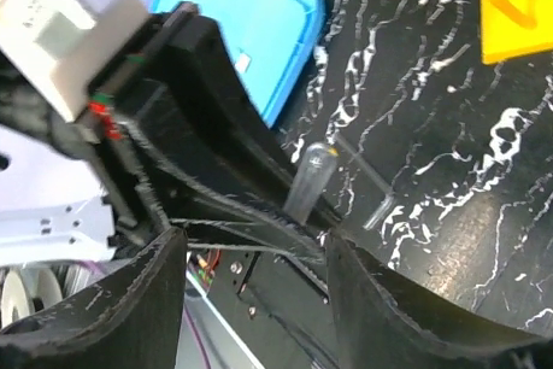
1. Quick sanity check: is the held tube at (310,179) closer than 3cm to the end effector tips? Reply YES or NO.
NO
